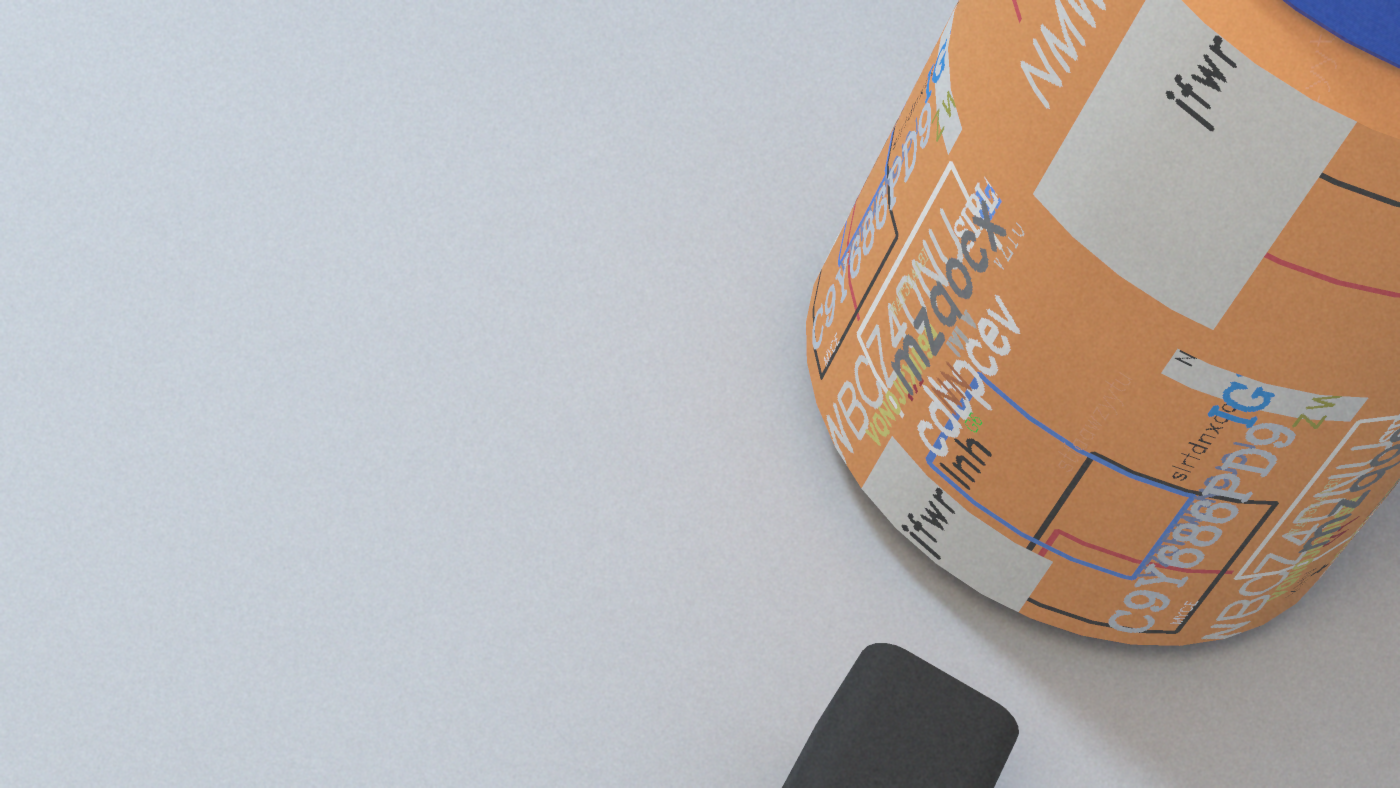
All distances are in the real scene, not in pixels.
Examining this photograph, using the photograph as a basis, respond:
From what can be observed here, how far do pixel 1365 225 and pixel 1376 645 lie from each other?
0.354 feet

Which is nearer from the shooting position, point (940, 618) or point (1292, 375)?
point (1292, 375)

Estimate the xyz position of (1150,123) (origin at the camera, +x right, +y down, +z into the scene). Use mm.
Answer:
(53, -32, 340)

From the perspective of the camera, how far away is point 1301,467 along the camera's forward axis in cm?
37.3

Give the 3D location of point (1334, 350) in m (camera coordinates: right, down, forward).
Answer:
(0.078, -0.005, 0.354)

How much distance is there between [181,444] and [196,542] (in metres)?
0.016

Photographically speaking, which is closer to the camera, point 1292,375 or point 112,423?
point 1292,375

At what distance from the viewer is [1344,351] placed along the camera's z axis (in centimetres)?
35.4

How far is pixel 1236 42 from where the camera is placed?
327mm

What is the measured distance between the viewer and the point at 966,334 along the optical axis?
378 mm

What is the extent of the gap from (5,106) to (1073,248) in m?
0.156

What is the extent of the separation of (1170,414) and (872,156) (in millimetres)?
105

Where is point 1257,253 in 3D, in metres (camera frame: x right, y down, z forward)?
(0.066, -0.017, 0.343)

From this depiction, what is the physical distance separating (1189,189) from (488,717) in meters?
0.112

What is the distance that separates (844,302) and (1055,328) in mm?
47

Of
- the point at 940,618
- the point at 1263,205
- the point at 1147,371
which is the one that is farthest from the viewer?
the point at 940,618

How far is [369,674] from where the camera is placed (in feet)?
1.216

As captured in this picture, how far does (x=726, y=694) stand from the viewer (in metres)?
0.385

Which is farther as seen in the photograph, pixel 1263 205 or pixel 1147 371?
pixel 1147 371

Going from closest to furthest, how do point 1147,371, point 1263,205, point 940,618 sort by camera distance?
point 1263,205 < point 1147,371 < point 940,618

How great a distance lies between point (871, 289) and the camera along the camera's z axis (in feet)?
1.300

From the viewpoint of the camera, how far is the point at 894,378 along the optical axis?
1.290ft

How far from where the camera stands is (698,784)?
1.231 ft
